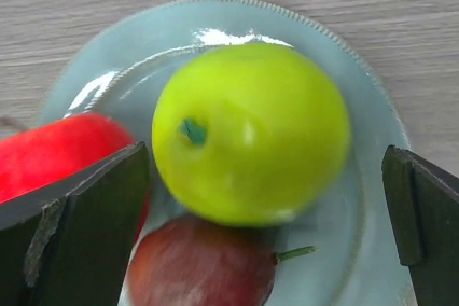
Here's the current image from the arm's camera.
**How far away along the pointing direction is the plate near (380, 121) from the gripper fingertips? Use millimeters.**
About 42mm.

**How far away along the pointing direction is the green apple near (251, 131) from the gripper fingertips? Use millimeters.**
About 7mm.

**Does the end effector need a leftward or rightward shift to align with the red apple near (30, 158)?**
Left.

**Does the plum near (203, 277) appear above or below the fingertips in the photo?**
Below.

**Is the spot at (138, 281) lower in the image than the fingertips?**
Yes.

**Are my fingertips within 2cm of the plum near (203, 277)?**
No.

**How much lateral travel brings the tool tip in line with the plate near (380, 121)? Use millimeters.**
Right 53mm.

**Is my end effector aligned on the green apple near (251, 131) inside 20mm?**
Yes.

